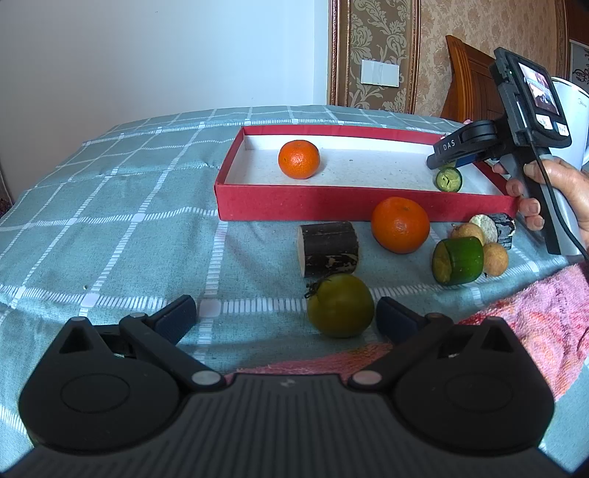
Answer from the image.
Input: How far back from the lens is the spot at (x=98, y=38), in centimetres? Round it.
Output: 53
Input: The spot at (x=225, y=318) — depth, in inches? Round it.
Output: 6
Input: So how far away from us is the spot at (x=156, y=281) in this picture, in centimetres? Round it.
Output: 17
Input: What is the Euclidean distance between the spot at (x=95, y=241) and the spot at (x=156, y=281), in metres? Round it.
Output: 0.09
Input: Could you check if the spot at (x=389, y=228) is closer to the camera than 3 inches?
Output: nope
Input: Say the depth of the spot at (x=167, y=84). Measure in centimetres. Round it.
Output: 71
